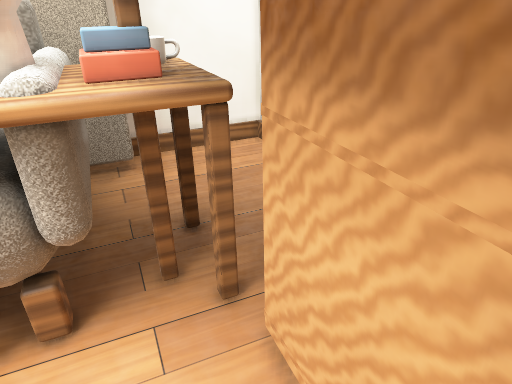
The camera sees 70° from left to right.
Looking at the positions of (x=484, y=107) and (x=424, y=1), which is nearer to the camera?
(x=484, y=107)

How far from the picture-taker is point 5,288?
949 mm

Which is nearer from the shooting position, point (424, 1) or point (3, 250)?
point (424, 1)

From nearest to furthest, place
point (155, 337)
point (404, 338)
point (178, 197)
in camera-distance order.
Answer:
point (404, 338)
point (155, 337)
point (178, 197)

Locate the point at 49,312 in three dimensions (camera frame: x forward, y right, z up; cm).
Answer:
(76.0, -43.0, -25.1)

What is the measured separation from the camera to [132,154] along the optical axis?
159.6cm

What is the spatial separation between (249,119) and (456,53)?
1.77 metres

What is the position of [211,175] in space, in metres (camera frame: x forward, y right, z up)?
(0.743, -0.091, 0.034)

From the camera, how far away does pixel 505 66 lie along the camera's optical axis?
8.74 inches

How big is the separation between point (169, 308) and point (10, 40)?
63.3cm

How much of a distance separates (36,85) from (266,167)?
1.285 feet

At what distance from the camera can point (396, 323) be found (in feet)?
1.21

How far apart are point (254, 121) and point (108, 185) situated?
84.4 cm

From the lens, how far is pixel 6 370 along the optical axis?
0.73m

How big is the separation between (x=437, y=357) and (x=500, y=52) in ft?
0.83

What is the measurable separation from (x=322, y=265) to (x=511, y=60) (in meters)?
0.33

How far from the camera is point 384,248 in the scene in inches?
14.27

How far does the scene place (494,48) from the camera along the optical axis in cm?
22.6

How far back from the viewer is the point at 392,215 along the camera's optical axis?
0.34 meters

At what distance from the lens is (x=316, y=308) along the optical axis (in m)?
0.53

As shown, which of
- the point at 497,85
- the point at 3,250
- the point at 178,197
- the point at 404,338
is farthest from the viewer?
the point at 178,197

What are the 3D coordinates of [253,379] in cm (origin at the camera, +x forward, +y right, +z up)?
(70.0, -0.5, -35.9)

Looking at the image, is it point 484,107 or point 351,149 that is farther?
point 351,149
